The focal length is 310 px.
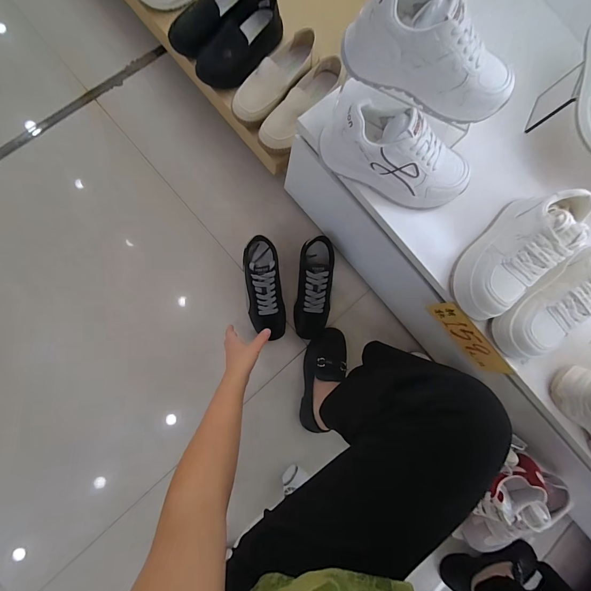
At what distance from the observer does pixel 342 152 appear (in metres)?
0.464

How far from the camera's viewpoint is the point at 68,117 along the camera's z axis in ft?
2.393

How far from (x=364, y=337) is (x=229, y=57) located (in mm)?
681

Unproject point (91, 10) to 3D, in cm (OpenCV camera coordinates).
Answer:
(-52.1, -72.5, 78.5)

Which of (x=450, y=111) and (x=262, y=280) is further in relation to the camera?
(x=262, y=280)

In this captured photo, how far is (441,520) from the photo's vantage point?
1.158 ft

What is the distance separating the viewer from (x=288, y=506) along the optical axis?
0.447 meters

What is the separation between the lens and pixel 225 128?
31.41 inches

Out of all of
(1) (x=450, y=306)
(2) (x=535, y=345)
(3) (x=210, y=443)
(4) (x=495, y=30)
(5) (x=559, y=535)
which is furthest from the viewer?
(5) (x=559, y=535)

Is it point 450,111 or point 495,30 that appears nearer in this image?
point 450,111

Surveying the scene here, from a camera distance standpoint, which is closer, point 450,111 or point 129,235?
point 450,111

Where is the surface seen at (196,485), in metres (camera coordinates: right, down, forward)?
(-0.113, 0.217, 0.353)

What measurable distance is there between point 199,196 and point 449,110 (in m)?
0.568

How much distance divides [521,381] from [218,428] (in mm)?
500

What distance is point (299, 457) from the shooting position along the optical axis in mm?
704

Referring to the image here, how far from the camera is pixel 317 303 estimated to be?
0.697m

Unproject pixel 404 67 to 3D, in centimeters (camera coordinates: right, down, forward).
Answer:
(14.3, -29.9, 40.3)

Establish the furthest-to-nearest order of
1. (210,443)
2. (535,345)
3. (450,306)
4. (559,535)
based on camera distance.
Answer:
(559,535) > (450,306) > (535,345) > (210,443)

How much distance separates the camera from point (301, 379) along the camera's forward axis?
0.743 metres

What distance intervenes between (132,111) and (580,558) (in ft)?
5.039

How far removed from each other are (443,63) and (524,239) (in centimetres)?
26.2

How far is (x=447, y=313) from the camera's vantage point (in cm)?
54.6

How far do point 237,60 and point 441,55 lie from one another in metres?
0.445
